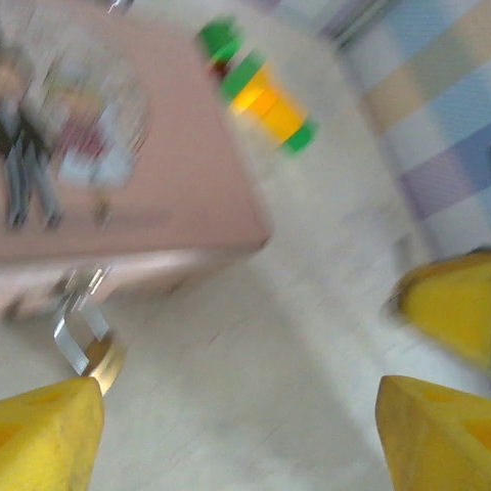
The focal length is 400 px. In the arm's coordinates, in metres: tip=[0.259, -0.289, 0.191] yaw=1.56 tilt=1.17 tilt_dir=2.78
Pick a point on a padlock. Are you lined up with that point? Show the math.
Padlock: pixel (98, 353)
Going straight down, the gripper lands at: (29, 462)
Error right in the picture ≈ 0.017 m
Error up in the picture ≈ 0.054 m
Picture right, in the arm's axes = (cos(yaw), sin(yaw)) = (cos(1.56), sin(1.56)) = (0.011, 1.000)
Picture up, in the arm's axes = (-sin(yaw), cos(yaw)) = (-1.000, 0.011)
Move = error right × picture right + error up × picture up = 0.017 × (0.011, 1.000) + 0.054 × (-1.000, 0.011) = (-0.054, 0.018) m
Goal = tip + move = (0.259, -0.289) + (-0.054, 0.018) = (0.205, -0.271) m
Distance to move = √((-0.054)² + 0.018²) = 0.057 m
Lined up (within 0.02 m)? 0.057 ≥ 0.02, so no
